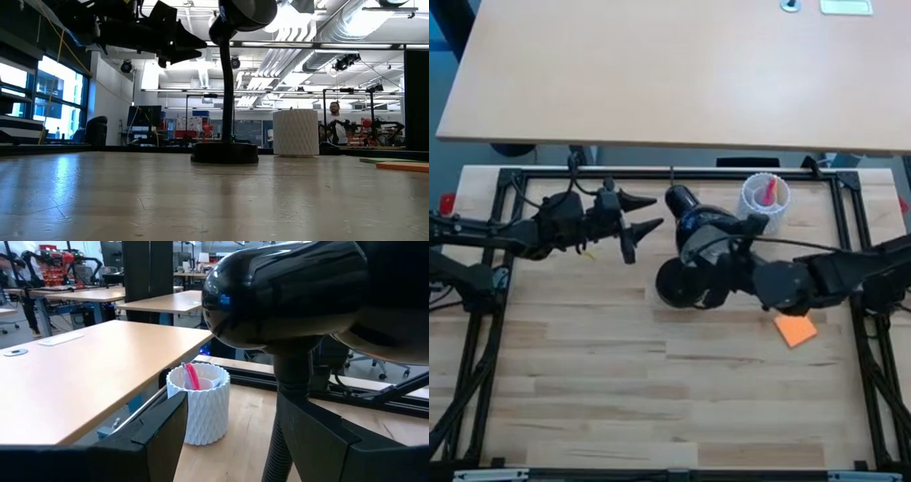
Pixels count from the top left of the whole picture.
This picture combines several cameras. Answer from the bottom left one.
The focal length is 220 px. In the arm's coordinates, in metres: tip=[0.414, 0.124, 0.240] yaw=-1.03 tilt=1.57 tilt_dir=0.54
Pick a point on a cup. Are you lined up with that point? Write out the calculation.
Cup: pixel (199, 405)
Going straight down, the gripper lands at: (236, 400)
Offset right in the picture ≈ -0.035 m
Offset up in the picture ≈ 0.214 m (measured in the arm's xy plane; from this camera angle, the point appears below the landing spot)
Picture right, in the arm's axes = (cos(yaw), sin(yaw)) = (cos(-1.03), sin(-1.03)) = (0.515, -0.857)
Picture up, in the arm's axes = (-sin(yaw), cos(yaw)) = (0.857, 0.515)
Move = offset right × picture right + offset up × picture up = -0.035 × (0.515, -0.857) + 0.214 × (0.857, 0.515) = (0.165, 0.140) m
New position = tip + move = (0.414, 0.124) + (0.165, 0.140) = (0.579, 0.264) m
Distance to move = √(0.165² + 0.140²) = 0.216 m
Lined up (within 0.02 m)? 0.216 ≥ 0.02, so no
